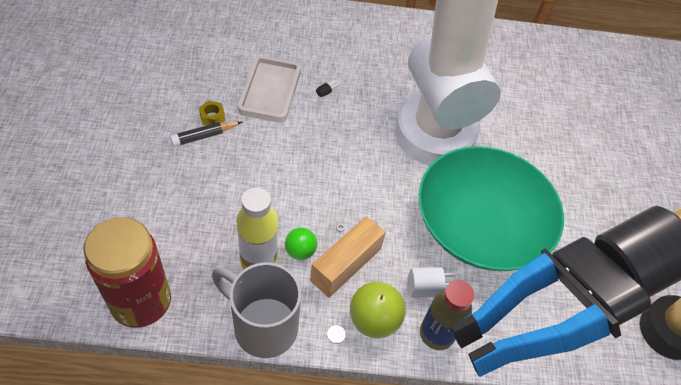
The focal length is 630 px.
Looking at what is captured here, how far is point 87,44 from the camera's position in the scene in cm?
94.4

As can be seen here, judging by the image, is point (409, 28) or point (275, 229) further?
point (409, 28)

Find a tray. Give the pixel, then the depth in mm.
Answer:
(269, 89), 920 mm

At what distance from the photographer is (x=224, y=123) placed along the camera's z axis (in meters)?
0.861

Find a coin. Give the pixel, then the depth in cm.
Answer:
(336,334), 71.6 cm

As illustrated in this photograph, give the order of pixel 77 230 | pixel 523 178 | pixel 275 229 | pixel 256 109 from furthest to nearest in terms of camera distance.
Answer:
pixel 256 109
pixel 523 178
pixel 77 230
pixel 275 229

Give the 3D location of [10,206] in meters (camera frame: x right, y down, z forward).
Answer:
(-0.408, 0.018, 0.775)

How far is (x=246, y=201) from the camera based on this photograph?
653 millimetres

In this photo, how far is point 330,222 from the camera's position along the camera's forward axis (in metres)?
0.803

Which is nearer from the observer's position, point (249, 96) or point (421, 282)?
point (421, 282)

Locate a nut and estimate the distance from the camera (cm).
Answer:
(209,109), 88.3 cm

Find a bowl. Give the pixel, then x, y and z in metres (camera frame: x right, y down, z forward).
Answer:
[490, 208], at (0.200, 0.021, 0.832)

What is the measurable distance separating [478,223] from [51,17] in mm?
716

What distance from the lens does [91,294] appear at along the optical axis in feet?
2.362

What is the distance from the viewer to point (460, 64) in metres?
0.738

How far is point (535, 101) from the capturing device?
0.959m

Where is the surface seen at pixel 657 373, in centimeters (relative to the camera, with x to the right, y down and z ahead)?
(36.8, 21.0, 72.5)

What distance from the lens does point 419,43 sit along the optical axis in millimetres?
800

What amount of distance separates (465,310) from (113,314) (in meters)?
0.377

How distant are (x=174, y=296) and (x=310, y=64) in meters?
0.420

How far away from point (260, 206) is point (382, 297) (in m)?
0.165
